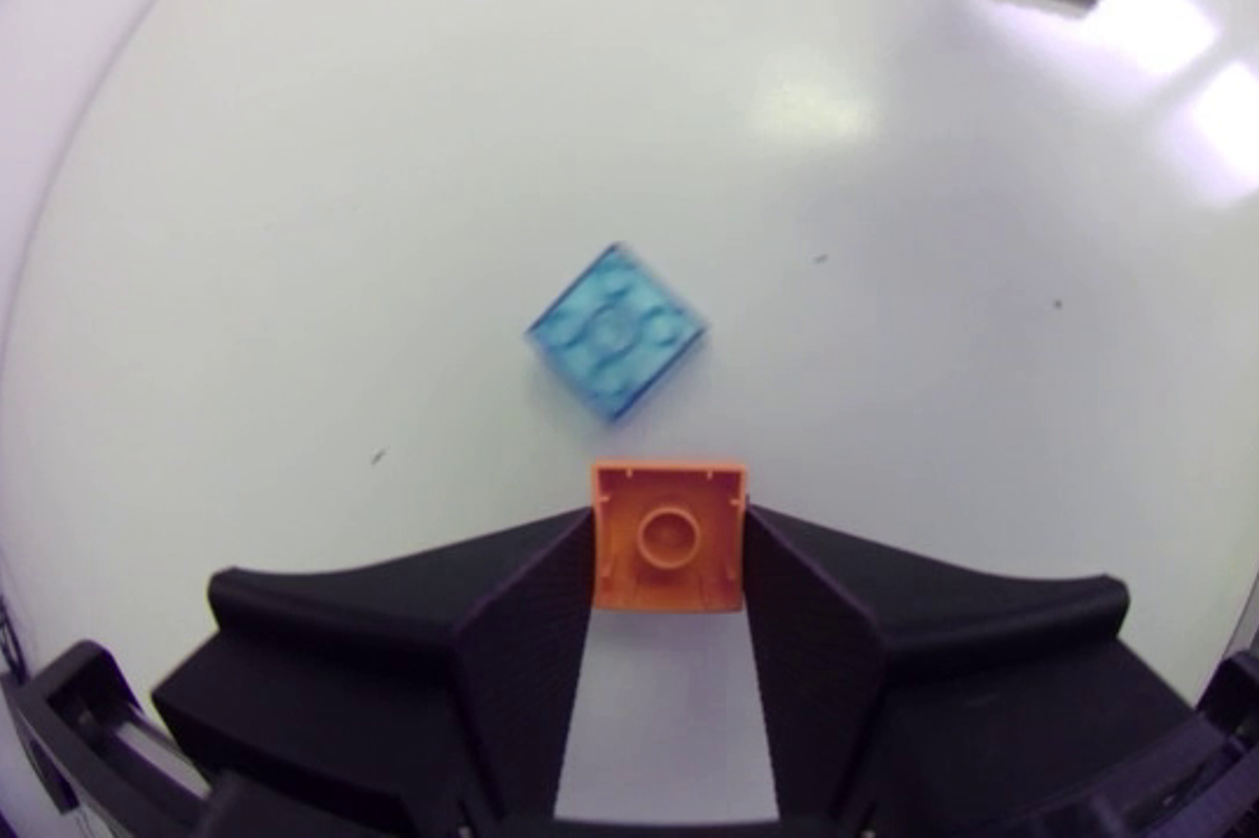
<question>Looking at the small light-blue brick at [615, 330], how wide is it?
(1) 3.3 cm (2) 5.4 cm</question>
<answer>1</answer>
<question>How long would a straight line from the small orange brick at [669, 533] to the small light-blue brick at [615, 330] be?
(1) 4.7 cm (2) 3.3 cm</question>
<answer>1</answer>
